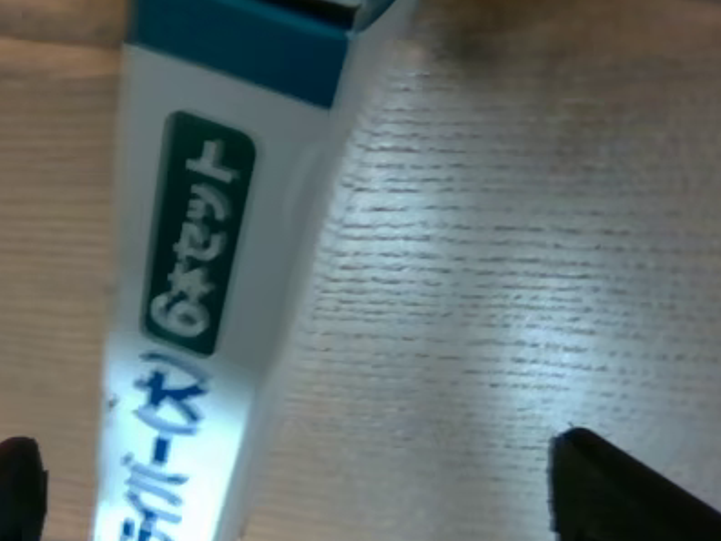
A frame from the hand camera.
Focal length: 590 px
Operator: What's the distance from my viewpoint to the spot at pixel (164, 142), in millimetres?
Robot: 53mm
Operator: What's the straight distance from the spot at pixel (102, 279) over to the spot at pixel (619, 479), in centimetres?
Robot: 13.9cm
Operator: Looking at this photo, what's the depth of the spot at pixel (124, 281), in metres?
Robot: 0.063m
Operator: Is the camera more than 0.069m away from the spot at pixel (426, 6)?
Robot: Yep
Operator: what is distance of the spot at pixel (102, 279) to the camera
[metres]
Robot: 0.163m
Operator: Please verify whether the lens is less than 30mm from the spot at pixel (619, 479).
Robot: Nope
